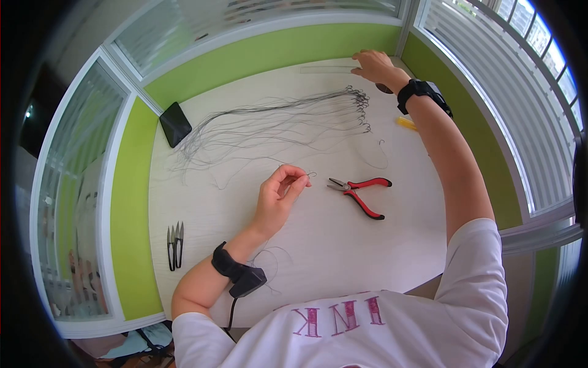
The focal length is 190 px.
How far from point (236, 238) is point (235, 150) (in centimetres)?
19.0

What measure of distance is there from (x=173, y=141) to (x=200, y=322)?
428 mm

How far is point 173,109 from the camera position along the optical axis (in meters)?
0.45

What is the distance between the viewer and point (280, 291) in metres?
0.29

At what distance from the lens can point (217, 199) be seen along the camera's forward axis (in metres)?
0.35

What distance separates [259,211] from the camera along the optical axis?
27.9 cm

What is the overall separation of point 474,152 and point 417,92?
0.71 meters

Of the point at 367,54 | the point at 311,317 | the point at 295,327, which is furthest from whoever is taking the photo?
the point at 367,54

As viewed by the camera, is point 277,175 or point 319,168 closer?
point 277,175

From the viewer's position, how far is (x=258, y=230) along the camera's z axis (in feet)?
0.92

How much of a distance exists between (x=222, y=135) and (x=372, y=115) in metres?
0.34

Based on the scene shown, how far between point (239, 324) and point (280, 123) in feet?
1.44

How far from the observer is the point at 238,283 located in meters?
0.27

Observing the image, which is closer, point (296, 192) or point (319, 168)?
point (296, 192)

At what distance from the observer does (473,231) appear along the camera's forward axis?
136 mm

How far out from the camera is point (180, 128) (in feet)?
1.38

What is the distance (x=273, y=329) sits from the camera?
19.5 centimetres

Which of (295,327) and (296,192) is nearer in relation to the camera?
(295,327)

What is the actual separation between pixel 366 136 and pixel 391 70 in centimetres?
15.0

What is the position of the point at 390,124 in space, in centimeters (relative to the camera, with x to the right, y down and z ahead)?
(19.9, -12.8, 37.8)

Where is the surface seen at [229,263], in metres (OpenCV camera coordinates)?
(-0.116, 0.131, 0.262)

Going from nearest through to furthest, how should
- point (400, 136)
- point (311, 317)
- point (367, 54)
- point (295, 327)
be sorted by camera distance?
point (295, 327) → point (311, 317) → point (367, 54) → point (400, 136)

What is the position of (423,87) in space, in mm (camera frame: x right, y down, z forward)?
(204, -156, 240)
